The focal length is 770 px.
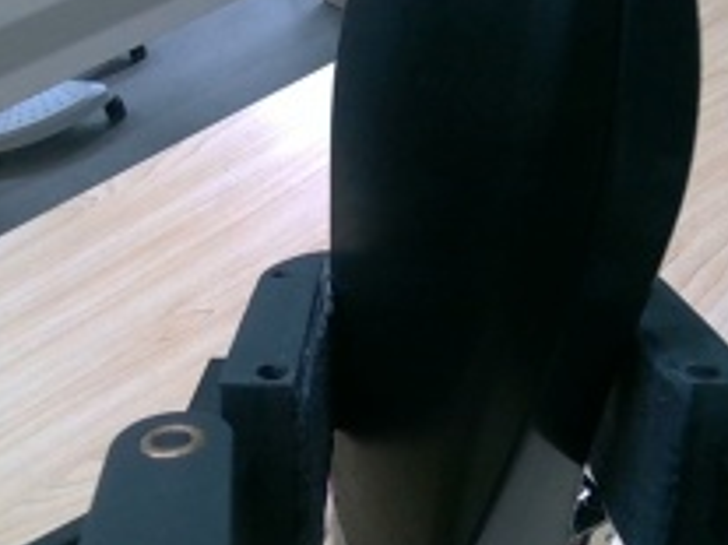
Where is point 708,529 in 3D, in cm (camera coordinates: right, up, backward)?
(3.5, -2.6, -7.7)

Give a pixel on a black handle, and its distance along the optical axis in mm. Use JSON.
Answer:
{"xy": [508, 152], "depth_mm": 71}

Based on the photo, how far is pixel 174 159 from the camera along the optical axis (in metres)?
0.542

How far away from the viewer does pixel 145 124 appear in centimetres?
186.8

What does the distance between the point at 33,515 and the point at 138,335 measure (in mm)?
107

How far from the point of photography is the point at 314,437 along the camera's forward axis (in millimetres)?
84

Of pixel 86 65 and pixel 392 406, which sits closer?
pixel 392 406

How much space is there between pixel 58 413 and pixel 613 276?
14.38 inches

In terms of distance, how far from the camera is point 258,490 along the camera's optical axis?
77 millimetres

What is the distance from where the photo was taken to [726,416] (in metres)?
0.073

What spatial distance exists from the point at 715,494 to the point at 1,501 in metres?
0.354

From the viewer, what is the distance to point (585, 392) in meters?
0.082

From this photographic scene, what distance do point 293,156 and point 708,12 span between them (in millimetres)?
304

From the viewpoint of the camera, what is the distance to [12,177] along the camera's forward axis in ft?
6.024

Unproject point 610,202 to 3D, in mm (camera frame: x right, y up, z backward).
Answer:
(23, 7, -72)

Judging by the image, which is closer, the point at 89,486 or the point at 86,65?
the point at 89,486

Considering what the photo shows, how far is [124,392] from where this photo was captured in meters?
0.386

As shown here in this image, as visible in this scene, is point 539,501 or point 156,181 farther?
point 156,181
